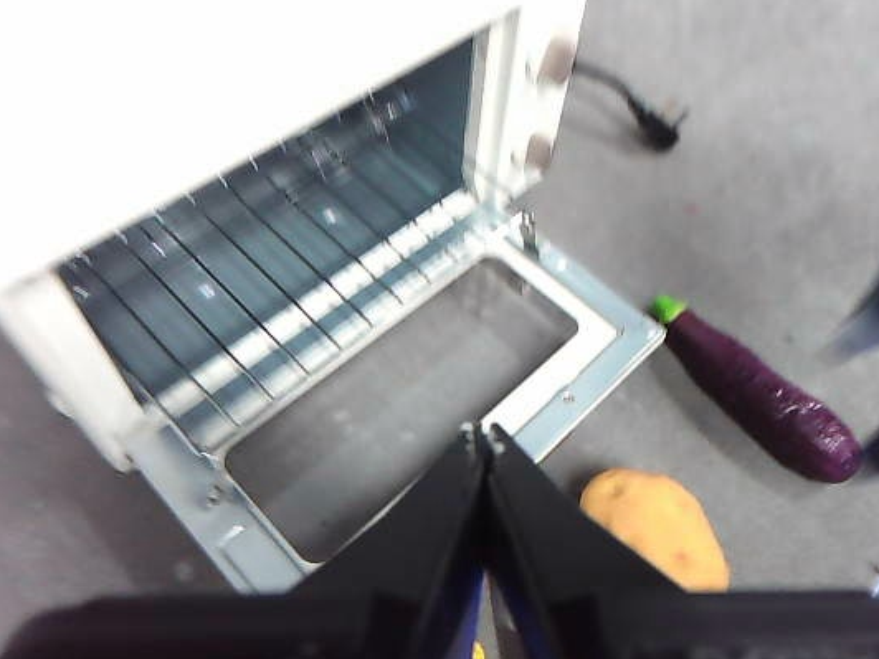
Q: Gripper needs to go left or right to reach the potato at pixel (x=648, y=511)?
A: Right, I think.
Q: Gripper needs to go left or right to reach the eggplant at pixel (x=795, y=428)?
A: Right, I think.
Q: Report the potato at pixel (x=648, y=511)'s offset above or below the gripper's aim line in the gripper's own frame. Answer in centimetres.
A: The TCP, moving up or down in the gripper frame to center on the potato at pixel (x=648, y=511), needs to go 18.2 cm down.
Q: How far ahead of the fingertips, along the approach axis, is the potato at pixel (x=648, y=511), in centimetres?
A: Looks like 23.7 cm.
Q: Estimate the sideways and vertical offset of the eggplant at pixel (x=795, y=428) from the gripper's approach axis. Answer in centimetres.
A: Go 19.4 cm to the right and 17.1 cm down.
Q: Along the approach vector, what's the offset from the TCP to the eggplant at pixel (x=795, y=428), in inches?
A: The eggplant at pixel (x=795, y=428) is 12.1 in ahead.
